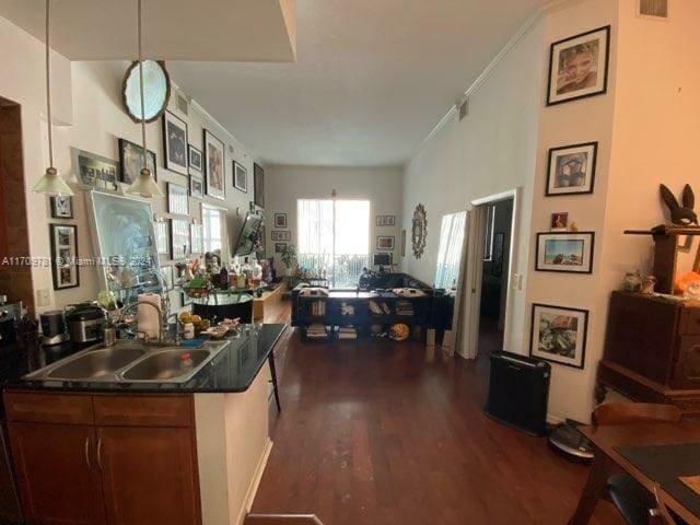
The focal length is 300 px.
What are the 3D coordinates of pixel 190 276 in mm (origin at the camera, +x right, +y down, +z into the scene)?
(-1917, 165, 3609)

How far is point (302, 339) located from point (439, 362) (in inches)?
77.4

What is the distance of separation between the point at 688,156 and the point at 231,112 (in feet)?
16.0

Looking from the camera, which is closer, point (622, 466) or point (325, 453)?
point (622, 466)

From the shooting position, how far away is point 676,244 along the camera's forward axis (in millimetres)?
2023

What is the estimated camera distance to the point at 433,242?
17.2ft

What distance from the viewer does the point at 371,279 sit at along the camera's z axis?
6676 mm

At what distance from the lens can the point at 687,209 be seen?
208cm

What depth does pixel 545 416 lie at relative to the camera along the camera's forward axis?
2.38m

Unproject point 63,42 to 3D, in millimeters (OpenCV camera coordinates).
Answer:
(-1787, -1377, 1872)

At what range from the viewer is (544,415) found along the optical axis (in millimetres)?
2371

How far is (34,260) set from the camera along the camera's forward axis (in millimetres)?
1847

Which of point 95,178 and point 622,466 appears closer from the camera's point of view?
point 622,466

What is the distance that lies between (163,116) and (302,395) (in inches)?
129

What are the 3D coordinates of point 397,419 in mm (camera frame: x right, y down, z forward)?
(413, 1364, 2604)

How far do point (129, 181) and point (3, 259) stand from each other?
1.13 metres

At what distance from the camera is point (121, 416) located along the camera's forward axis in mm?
1379

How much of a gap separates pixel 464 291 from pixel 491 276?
2.41m

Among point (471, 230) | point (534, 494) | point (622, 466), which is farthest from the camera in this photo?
point (471, 230)

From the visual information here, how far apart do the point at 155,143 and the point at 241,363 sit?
276 cm

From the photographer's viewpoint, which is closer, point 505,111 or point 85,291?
point 85,291

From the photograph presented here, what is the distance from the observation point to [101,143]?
2.41 meters

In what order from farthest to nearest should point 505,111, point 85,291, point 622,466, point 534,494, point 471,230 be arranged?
1. point 471,230
2. point 505,111
3. point 85,291
4. point 534,494
5. point 622,466
